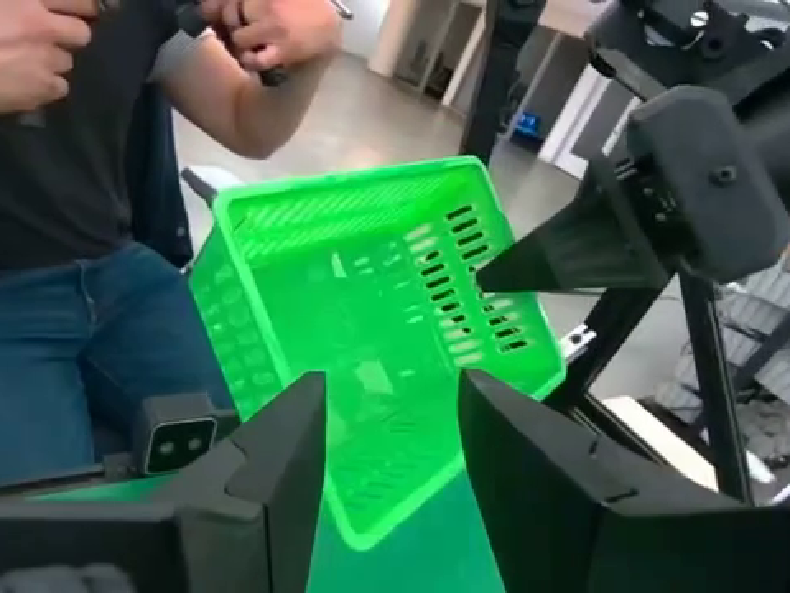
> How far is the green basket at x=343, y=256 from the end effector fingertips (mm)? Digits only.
157
